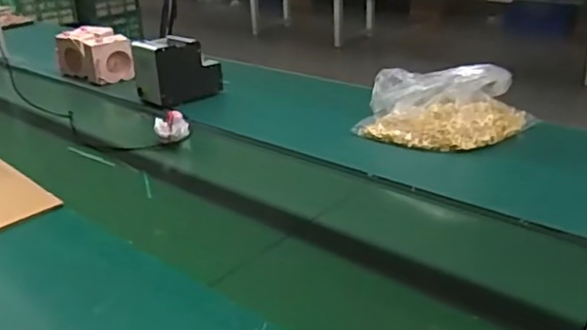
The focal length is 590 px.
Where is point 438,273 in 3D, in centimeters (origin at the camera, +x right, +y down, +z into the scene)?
(19.9, 14.9, 81.4)

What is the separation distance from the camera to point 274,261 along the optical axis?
0.821 m

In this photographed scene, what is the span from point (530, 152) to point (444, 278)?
1.521 feet

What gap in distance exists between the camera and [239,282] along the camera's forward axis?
770mm

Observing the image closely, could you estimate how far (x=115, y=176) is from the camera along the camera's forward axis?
1.092 meters

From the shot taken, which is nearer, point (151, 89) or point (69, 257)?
point (69, 257)

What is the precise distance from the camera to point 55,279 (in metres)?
0.795

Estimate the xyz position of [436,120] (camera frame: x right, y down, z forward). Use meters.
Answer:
(0.279, -0.087, 1.154)

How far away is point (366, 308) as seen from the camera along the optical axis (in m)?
0.726

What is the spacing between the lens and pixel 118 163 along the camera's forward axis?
1159mm

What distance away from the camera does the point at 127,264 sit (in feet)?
2.705

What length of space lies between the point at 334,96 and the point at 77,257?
0.697 meters

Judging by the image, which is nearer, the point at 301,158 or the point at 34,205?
the point at 34,205

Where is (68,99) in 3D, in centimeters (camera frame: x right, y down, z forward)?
(-64.5, -18.9, 167.5)

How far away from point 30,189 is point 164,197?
0.738 ft

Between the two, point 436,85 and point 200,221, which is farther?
point 436,85

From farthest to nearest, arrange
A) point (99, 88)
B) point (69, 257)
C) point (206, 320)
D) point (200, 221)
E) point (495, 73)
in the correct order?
point (99, 88) > point (495, 73) > point (200, 221) > point (69, 257) > point (206, 320)

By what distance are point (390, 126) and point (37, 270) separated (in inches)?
27.08

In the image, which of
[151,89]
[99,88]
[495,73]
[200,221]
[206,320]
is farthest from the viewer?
[99,88]

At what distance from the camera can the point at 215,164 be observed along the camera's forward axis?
1.199m

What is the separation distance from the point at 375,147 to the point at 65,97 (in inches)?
38.32

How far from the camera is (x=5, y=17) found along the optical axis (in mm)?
2232

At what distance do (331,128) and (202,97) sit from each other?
1.246 feet
